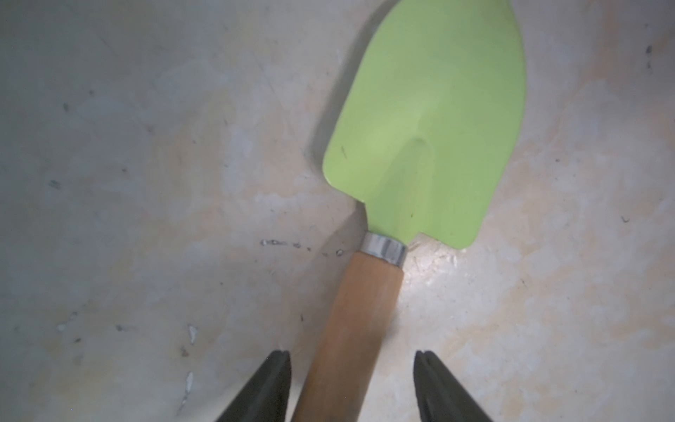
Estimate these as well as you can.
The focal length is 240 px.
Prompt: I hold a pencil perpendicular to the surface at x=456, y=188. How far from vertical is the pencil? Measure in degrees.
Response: 18 deg.

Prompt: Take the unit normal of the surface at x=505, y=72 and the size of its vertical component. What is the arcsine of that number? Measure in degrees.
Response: 84 deg.

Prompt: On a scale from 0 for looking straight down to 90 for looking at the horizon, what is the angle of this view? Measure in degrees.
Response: 8 deg.

